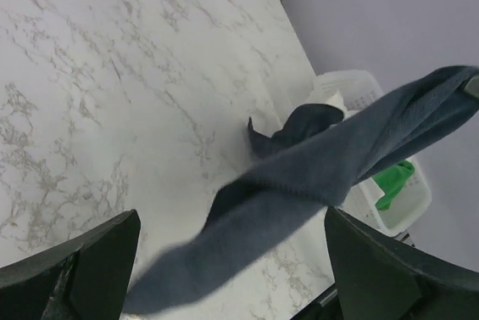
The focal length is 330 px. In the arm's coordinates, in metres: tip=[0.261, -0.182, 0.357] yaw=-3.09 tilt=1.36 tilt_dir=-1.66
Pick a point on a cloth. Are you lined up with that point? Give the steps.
Cloth: at (429, 115)
Spot straight below the gripper: (86, 291)
Offset right in the image: about 0.183 m
Offset up in the image: about 0.113 m
Image right, in the arm's axes = (cos(yaw), sin(yaw)) = (cos(-3.09), sin(-3.09)) = (-0.999, -0.052)
Image up, in the arm's axes = (-sin(yaw), cos(yaw)) = (0.052, -0.999)
Move = offset right * image right + offset up * image up = 0.183 * (-0.999, -0.052) + 0.113 * (0.052, -0.999) = (-0.177, -0.122) m
Goal = tip + move = (0.261, -0.182) + (-0.177, -0.122) = (0.084, -0.304) m
Length of the move = sqrt((-0.177)^2 + (-0.122)^2) = 0.215 m
Lined up (within 0.02 m)? 0.215 >= 0.02, so no
